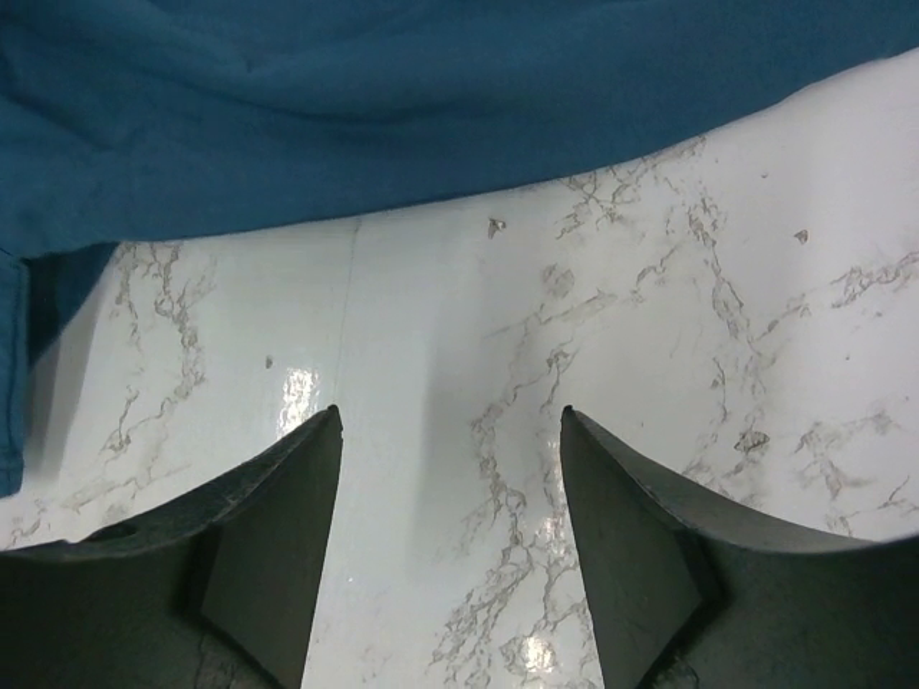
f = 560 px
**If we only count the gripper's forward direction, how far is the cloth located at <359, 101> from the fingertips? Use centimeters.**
Approx. 12.0 centimeters

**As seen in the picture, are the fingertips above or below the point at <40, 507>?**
Above

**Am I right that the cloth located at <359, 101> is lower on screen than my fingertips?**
No

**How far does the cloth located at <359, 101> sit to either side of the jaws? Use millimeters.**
33 millimeters to the left

